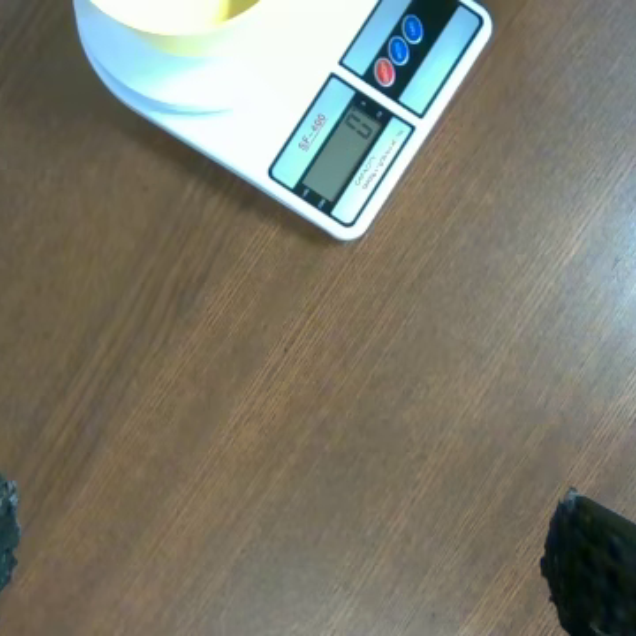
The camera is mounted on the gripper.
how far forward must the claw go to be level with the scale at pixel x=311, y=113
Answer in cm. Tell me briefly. 26.1 cm in the pointing direction.
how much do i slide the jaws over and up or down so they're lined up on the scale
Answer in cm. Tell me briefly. About 1.2 cm to the right and 3.5 cm up.
